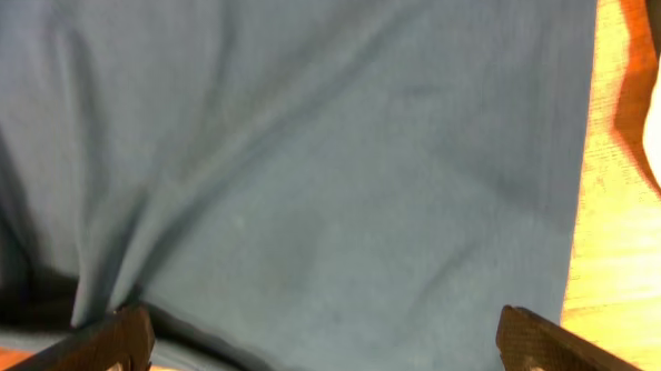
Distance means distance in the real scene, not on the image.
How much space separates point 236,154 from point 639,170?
22.1 centimetres

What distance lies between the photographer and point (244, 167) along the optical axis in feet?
0.743

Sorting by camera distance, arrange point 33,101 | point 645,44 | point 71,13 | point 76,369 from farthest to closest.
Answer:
point 33,101 > point 71,13 > point 645,44 > point 76,369

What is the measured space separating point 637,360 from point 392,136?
197 millimetres

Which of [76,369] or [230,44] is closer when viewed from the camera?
[76,369]

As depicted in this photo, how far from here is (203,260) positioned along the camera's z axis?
0.252m

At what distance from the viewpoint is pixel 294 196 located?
22.5 cm

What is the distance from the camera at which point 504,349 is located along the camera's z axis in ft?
0.303

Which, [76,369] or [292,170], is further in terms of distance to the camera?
[292,170]

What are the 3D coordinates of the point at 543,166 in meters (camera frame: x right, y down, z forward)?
(0.113, -0.010, 0.190)

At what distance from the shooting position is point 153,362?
11.37 inches

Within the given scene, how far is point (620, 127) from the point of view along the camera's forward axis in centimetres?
17.8

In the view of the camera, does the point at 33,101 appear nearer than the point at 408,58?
No

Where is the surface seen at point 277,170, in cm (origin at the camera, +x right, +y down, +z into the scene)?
(-3.2, -0.9, 22.2)

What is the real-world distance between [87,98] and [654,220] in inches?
13.45

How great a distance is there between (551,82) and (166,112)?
0.219 metres

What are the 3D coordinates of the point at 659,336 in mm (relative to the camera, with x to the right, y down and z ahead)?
(188, 86, 202)

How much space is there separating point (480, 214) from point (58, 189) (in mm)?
289

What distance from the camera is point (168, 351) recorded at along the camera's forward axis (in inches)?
11.02

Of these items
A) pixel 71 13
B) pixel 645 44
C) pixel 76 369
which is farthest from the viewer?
pixel 71 13

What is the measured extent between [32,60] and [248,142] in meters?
0.156

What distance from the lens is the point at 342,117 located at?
0.205 meters

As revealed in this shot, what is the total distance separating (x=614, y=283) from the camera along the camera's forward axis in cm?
19.9
